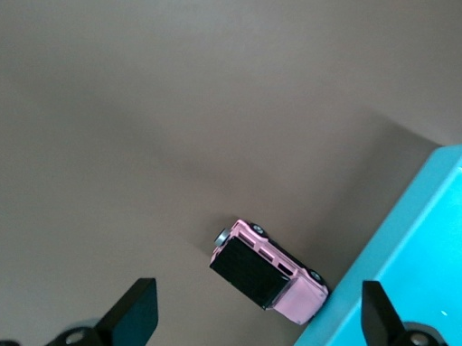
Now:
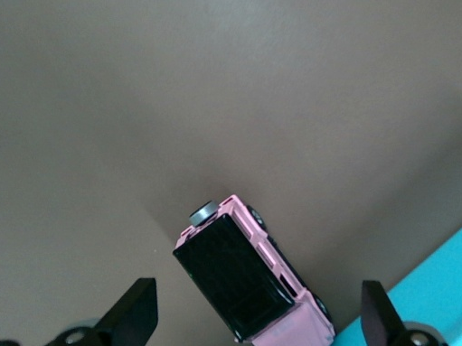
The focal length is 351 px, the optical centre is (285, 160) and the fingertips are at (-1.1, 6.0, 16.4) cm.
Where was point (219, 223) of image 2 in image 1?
[231, 243]
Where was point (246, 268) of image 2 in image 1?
[254, 266]
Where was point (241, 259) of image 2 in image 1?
[250, 261]
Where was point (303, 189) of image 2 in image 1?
[284, 202]
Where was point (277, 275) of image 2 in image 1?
[275, 264]
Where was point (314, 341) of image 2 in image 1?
[313, 300]
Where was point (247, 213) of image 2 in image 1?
[249, 230]
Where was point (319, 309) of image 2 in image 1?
[312, 278]
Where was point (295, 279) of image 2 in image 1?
[291, 262]
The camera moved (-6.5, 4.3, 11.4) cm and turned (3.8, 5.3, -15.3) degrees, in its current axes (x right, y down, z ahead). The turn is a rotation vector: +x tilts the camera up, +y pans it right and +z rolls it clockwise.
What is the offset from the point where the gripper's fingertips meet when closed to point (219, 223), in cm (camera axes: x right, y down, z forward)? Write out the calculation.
In image 1: (231, 243)
Lens distortion: small
With the camera's turn undone = (231, 243) rotated by (-3.8, -5.3, 15.3) degrees = (172, 247)
Disparity in x = 172 - 219 = -47 px
Pixels from centre = 172 - 285 = -113 px
Depth = (focal length × move right - pixels from centre × move ahead) / disparity = (351 × (-6.5) - (-113) × 11.4) / (-47) = (-2281.5 - (-1288.2)) / (-47) = -993.3 / (-47) = 21.1 cm
Right of the camera = (x - centre x) × depth / focal length = (219 - 285) × 21.1 / 351 = -4.0 cm
Down from the camera = (y - centre y) × depth / focal length = (223 - 160) × 21.1 / 351 = 3.8 cm
Offset = (right, down, depth) - fingertips = (-4.0, 3.8, 21.1) - (-1.1, 6.0, 16.4) = (-2.9, -2.2, 4.7) cm
Between the fingers? no
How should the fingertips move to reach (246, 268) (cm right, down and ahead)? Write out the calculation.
In image 1: (254, 266)
Lens distortion: small
With the camera's turn undone = (254, 266) rotated by (-3.8, -5.3, 15.3) degrees = (189, 277)
Disparity in x = 189 - 246 = -57 px
Pixels from centre = 189 - 285 = -96 px
Depth = (focal length × move right - pixels from centre × move ahead) / disparity = (351 × (-6.5) - (-96) × 11.4) / (-57) = (-2281.5 - (-1094.4)) / (-57) = -1187.1 / (-57) = 20.8 cm
Right of the camera = (x - centre x) × depth / focal length = (246 - 285) × 20.8 / 351 = -2.3 cm
Down from the camera = (y - centre y) × depth / focal length = (268 - 160) × 20.8 / 351 = 6.4 cm
Offset = (right, down, depth) - fingertips = (-2.3, 6.4, 20.8) - (-1.1, 6.0, 16.4) = (-1.2, 0.4, 4.4) cm
Between the fingers? no
